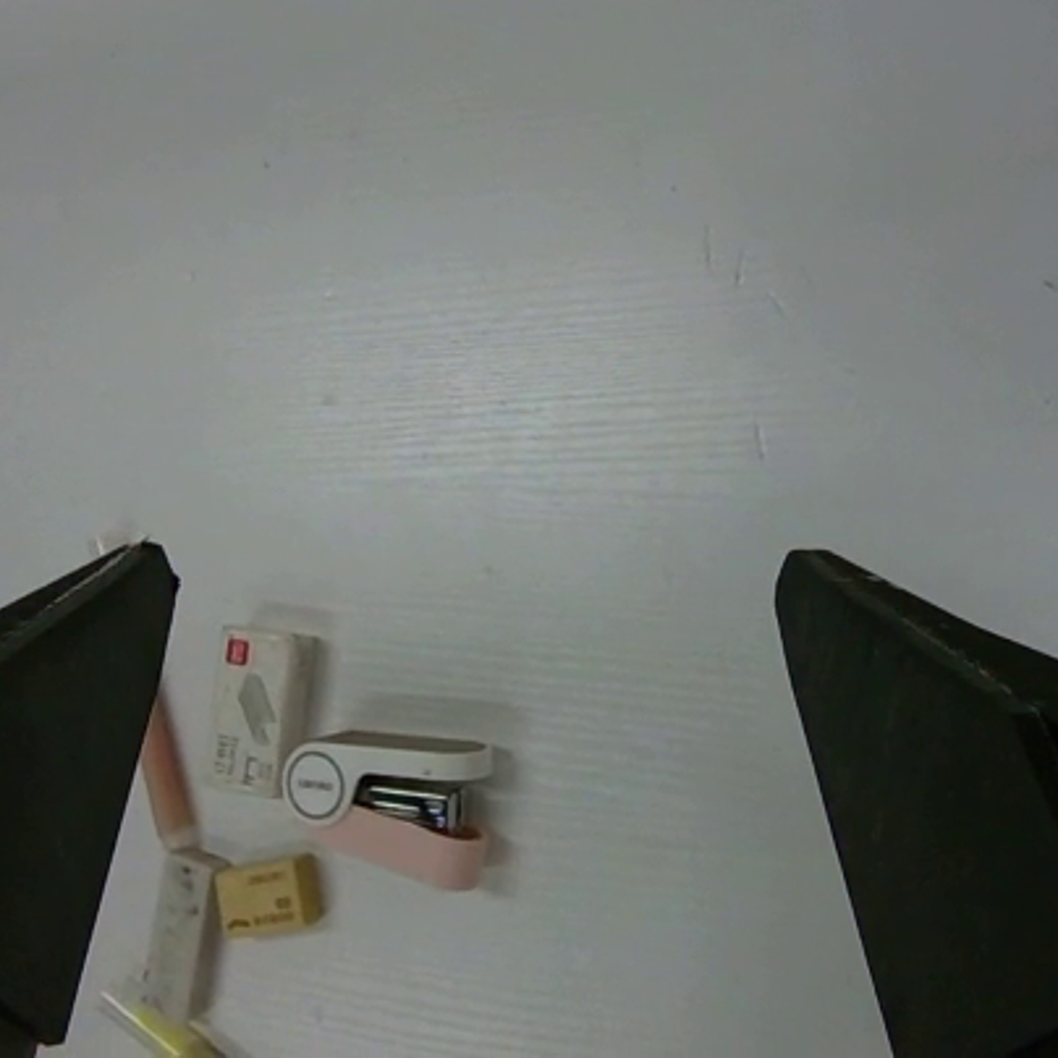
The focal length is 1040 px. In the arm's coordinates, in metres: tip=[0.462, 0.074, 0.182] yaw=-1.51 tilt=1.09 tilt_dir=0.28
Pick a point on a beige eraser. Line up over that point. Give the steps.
Beige eraser: pixel (263, 899)
Going straight down, the gripper lands at: (702, 599)
Error right in the picture ≈ -0.145 m
Error up in the picture ≈ -0.097 m
Picture right, in the arm's axes = (cos(yaw), sin(yaw)) = (cos(-1.51), sin(-1.51)) = (0.061, -0.998)
Picture up, in the arm's axes = (-sin(yaw), cos(yaw)) = (0.998, 0.061)
Move = error right * picture right + error up * picture up = -0.145 * (0.061, -0.998) + (-0.097) * (0.998, 0.061) = (-0.106, 0.139) m
Target = tip + move = (0.462, 0.074) + (-0.106, 0.139) = (0.356, 0.213) m
Distance to move = sqrt((-0.106)^2 + 0.139^2) = 0.175 m
Lined up already (within 0.02 m)? 0.175 >= 0.02, so no
